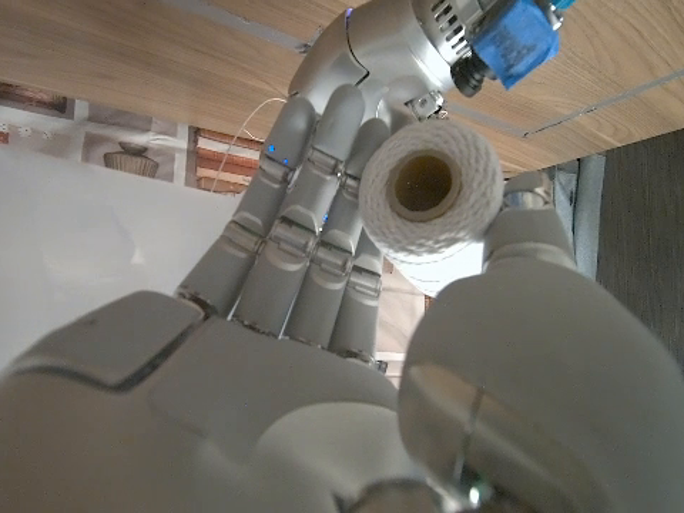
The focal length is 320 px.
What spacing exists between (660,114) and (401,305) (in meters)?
0.535

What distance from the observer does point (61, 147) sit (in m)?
0.467

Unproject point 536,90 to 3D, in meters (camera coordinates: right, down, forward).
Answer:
(0.273, -0.216, 0.476)

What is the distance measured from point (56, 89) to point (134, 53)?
16.9 centimetres

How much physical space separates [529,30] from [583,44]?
14.07 inches

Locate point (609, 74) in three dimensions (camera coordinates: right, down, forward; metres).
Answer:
(0.347, -0.218, 0.446)

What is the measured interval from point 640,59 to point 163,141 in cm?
68.5

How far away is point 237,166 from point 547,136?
1.899ft

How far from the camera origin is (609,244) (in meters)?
1.681

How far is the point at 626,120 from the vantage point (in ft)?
1.864

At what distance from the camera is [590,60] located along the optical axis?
41.9 cm

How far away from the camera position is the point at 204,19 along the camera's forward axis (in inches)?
13.07

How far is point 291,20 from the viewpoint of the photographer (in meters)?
0.339

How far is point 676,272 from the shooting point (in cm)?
152.2

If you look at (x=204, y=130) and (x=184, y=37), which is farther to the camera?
(x=204, y=130)

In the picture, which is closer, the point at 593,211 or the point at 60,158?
the point at 60,158

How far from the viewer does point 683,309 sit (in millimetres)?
1491

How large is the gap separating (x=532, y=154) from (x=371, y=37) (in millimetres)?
647

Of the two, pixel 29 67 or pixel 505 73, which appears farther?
pixel 29 67

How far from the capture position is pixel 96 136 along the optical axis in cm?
48.7

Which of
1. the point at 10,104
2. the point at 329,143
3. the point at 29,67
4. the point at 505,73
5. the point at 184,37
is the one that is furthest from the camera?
the point at 10,104

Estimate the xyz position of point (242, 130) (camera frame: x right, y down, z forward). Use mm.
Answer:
(-182, -211, 573)

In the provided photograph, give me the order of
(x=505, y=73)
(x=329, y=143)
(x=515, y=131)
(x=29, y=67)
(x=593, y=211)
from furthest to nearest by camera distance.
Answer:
(x=593, y=211) → (x=515, y=131) → (x=29, y=67) → (x=505, y=73) → (x=329, y=143)
